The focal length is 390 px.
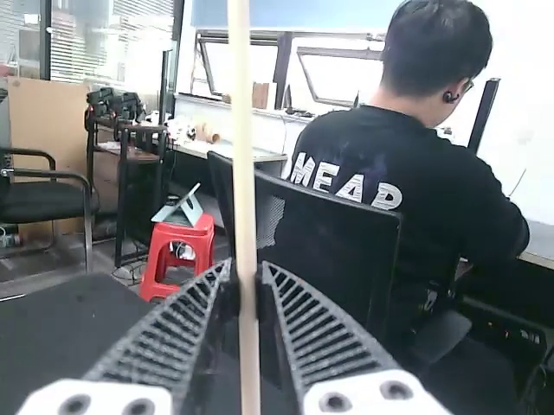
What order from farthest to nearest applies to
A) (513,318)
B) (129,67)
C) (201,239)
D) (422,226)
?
(129,67), (201,239), (513,318), (422,226)

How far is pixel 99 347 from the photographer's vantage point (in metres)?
0.52

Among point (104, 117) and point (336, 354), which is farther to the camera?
point (104, 117)

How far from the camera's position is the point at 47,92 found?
2.13m

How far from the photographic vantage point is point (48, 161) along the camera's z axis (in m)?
2.06

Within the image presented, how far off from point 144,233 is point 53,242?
503 mm

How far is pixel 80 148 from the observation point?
2.30m

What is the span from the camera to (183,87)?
10.511 ft

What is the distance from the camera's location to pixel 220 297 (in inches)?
4.40

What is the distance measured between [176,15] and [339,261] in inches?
118.74

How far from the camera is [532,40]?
173.9cm

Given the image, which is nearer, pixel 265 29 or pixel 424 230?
pixel 424 230

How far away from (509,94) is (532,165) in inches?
13.55

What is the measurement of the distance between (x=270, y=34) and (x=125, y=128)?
128.5 centimetres

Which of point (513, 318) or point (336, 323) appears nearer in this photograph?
point (336, 323)

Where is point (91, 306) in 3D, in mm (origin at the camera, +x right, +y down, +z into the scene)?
(-272, 158, 594)

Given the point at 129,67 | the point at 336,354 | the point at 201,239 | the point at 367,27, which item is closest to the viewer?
the point at 336,354

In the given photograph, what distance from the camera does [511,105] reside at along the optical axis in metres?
1.82

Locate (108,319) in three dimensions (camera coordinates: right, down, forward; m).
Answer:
(-0.236, 0.170, 0.572)

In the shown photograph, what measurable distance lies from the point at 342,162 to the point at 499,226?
333mm

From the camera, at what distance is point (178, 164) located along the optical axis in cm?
246.4

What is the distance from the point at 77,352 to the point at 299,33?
256.6 centimetres

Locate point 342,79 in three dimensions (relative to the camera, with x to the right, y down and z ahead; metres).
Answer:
(0.442, -0.767, 2.473)
